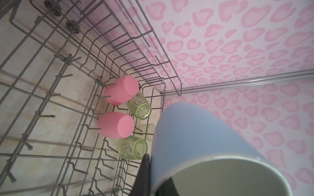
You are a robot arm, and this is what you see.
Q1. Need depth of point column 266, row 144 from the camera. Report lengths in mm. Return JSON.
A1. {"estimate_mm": 558}

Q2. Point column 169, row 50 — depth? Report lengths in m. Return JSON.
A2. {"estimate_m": 0.506}

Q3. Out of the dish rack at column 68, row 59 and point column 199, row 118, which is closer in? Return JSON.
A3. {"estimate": "point column 199, row 118"}

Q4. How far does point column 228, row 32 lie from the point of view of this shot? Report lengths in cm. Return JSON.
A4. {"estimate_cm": 40.4}

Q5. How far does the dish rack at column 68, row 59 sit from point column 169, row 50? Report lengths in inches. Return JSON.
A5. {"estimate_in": 15.1}

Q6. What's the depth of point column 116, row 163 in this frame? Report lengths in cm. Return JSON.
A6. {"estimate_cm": 44.7}

